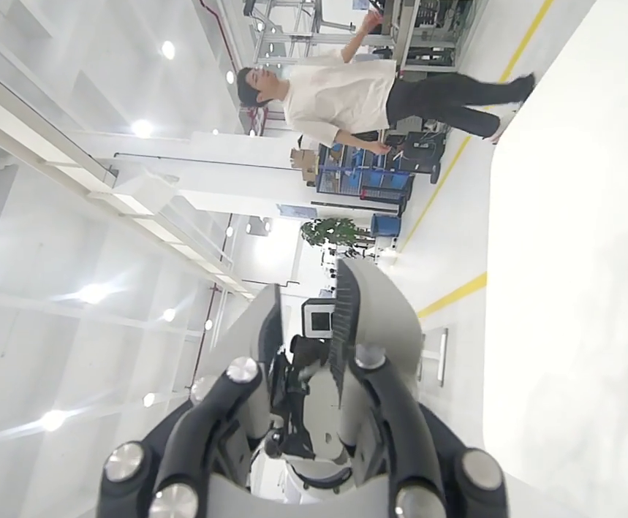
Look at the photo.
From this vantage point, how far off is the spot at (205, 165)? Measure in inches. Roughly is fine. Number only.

172

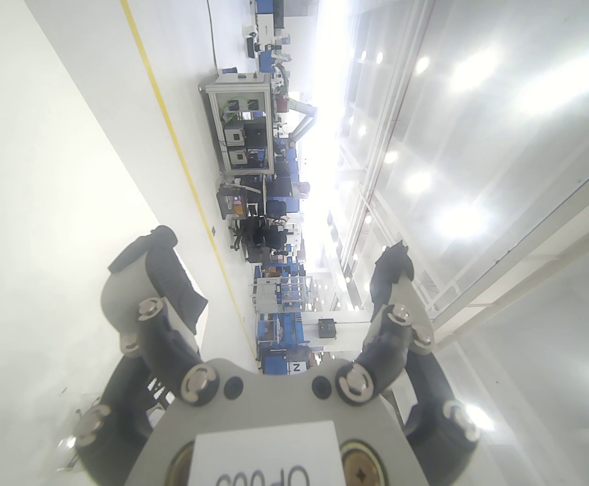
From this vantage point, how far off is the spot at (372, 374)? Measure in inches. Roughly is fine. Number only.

3

